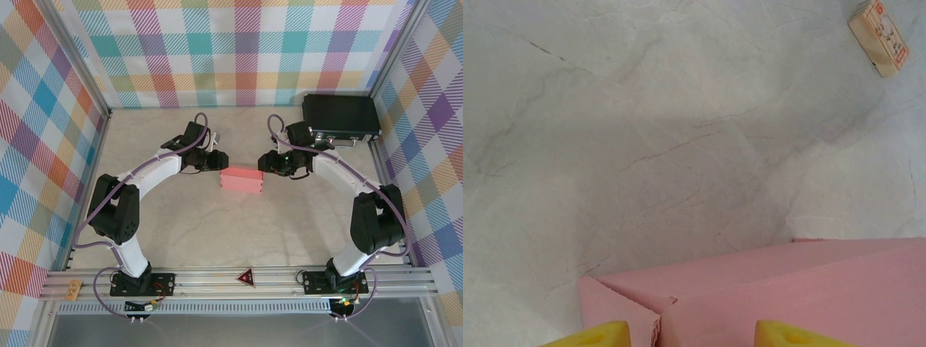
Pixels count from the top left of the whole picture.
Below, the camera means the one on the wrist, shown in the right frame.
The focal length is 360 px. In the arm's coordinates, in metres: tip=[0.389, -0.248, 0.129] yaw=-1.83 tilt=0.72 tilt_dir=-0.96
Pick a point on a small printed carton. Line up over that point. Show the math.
Small printed carton: pixel (879, 35)
Spot straight below the gripper: (691, 340)
Offset right in the picture ≈ 0.225 m
Offset up in the picture ≈ 0.187 m
Picture right, in the arm's axes = (cos(yaw), sin(yaw)) = (cos(-1.83), sin(-1.83)) = (-0.256, -0.967)
Picture up, in the arm's axes = (-sin(yaw), cos(yaw)) = (0.967, -0.256)
Move = offset right × picture right + offset up × picture up = 0.225 × (-0.256, -0.967) + 0.187 × (0.967, -0.256) = (0.123, -0.265) m
New position = tip + move = (0.389, -0.248) + (0.123, -0.265) = (0.512, -0.513) m
Length of the move = √(0.123² + (-0.265)²) = 0.292 m
Lined up to begin with (within 0.02 m)? 0.292 ≥ 0.02, so no
